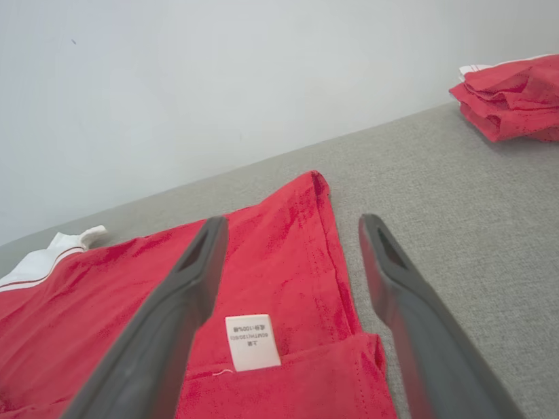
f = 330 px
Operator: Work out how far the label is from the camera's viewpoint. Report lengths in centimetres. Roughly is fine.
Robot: approx. 18cm
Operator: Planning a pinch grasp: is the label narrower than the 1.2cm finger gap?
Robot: no
